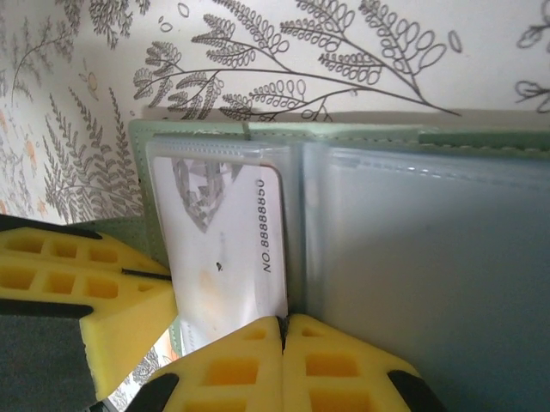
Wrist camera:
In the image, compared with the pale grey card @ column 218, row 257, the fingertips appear lower.
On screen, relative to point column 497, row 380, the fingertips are higher.
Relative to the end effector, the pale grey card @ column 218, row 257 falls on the left.
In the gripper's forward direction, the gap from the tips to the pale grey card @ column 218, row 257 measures 15 mm.
